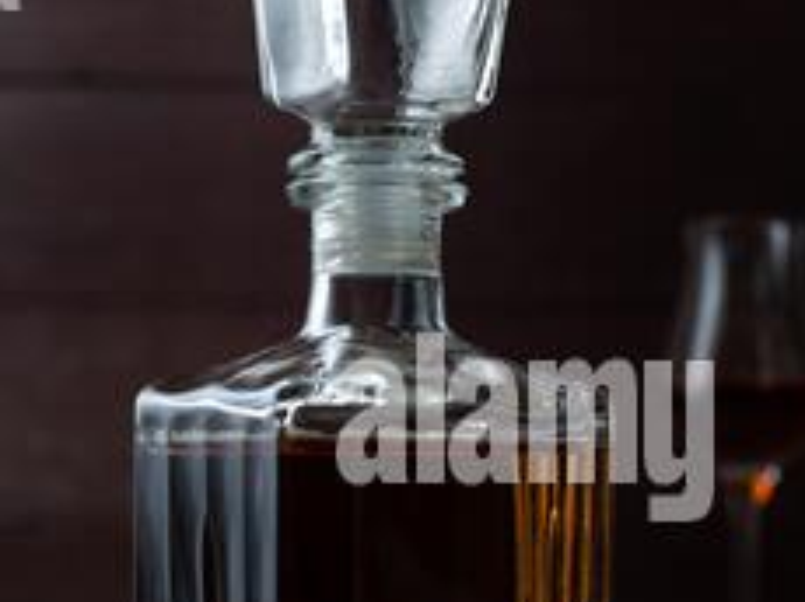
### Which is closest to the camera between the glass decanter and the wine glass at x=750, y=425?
The glass decanter.

